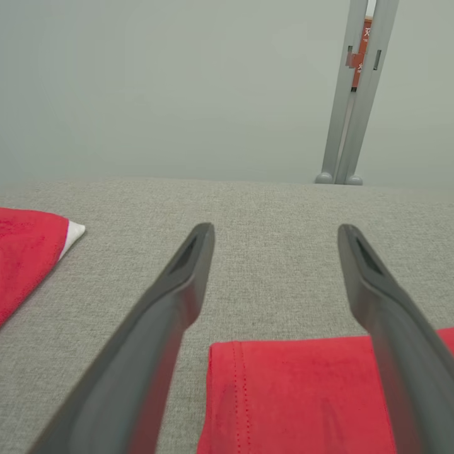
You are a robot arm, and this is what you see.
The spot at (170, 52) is 4.3 inches above the work surface.
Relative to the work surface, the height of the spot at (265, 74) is 3.1 inches.
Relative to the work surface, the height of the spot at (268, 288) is 0.0 inches.
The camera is 6.9 inches above the work surface.
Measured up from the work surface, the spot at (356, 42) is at 5.6 inches.
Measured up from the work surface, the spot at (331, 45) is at 5.3 inches.
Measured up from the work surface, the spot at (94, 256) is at 0.0 inches.
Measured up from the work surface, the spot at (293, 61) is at 4.1 inches.
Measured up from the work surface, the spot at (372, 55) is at 4.9 inches.
